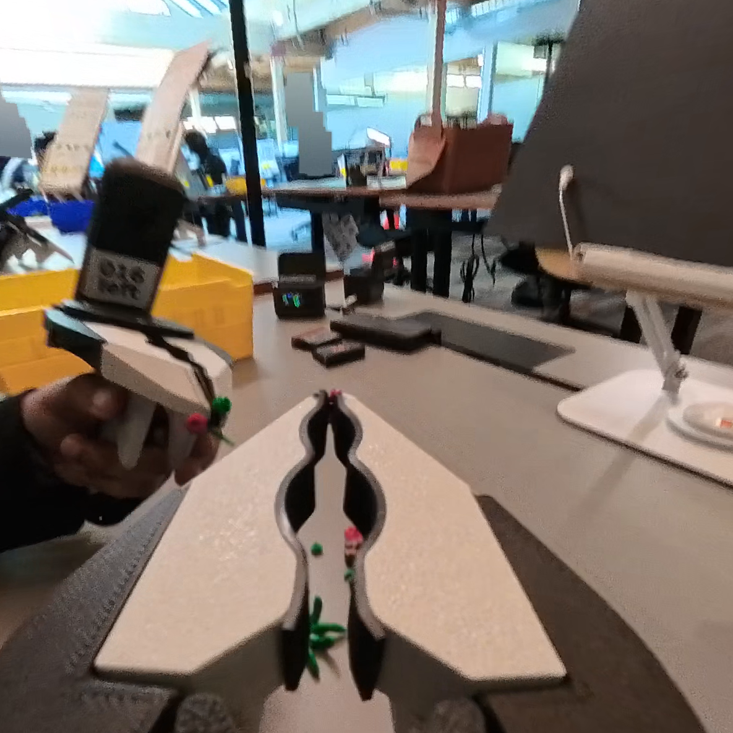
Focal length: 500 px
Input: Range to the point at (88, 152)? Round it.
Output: ~225 centimetres.
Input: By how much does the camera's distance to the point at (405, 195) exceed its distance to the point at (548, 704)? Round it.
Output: ~244 centimetres.
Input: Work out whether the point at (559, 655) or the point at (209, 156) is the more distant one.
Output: The point at (209, 156).
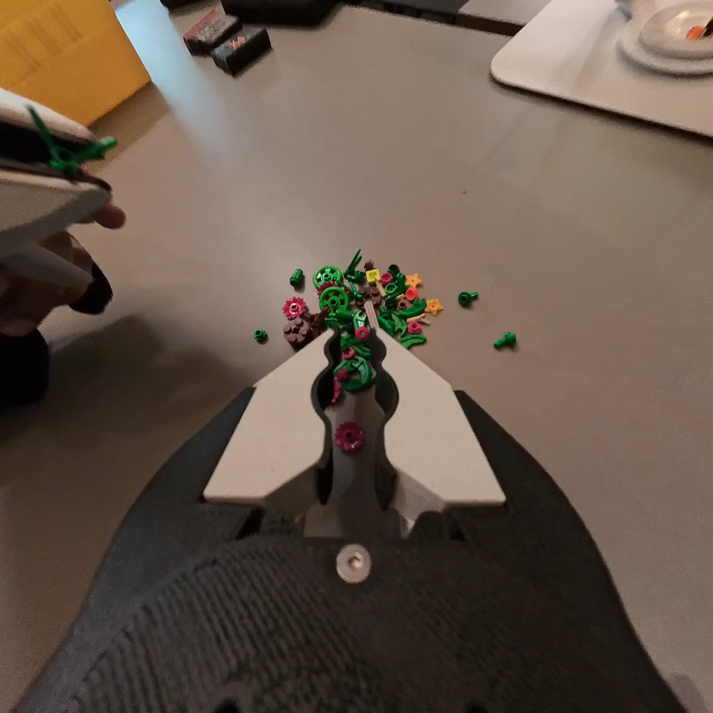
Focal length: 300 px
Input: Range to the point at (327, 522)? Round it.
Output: ~14 centimetres.
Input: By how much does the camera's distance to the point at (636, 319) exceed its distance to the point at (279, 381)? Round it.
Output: ~6 centimetres.
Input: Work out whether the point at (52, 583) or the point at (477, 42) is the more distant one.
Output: The point at (477, 42).
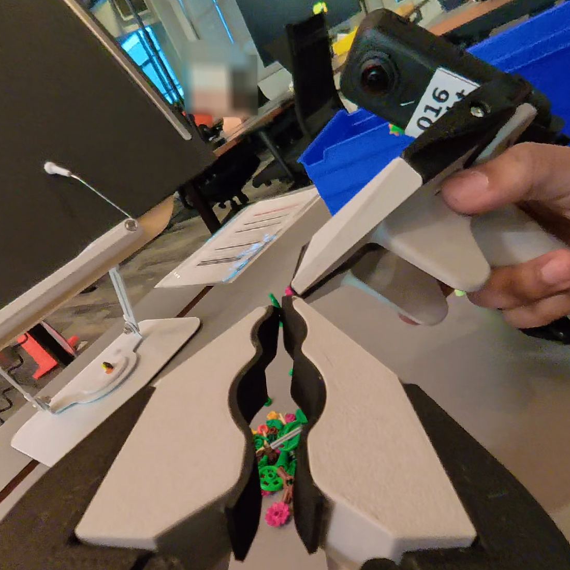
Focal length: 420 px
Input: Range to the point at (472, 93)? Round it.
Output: ~18 centimetres.
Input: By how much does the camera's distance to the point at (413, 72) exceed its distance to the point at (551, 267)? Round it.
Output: ~6 centimetres.
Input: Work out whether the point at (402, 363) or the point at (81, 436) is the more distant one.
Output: The point at (81, 436).
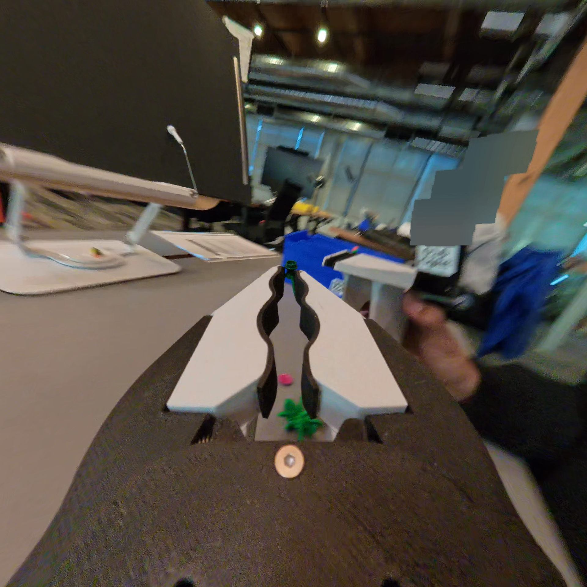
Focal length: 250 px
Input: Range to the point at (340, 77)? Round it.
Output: ~394 centimetres.
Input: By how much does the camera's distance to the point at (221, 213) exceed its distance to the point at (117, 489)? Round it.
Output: ~270 centimetres.
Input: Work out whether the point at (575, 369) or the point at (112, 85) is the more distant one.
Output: The point at (575, 369).
